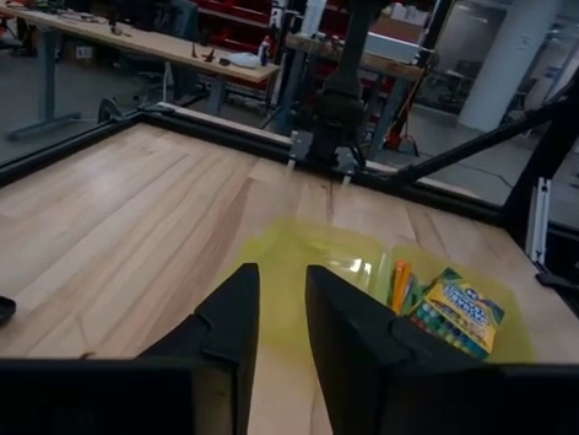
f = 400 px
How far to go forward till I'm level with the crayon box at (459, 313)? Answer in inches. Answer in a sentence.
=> Ignoring sideways offset, the crayon box at (459, 313) is ahead of the fingertips along the gripper's axis by 9.3 in.
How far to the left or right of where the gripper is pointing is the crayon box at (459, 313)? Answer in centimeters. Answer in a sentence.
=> With respect to the gripper tips, the lateral displacement of the crayon box at (459, 313) is 19.2 cm right.
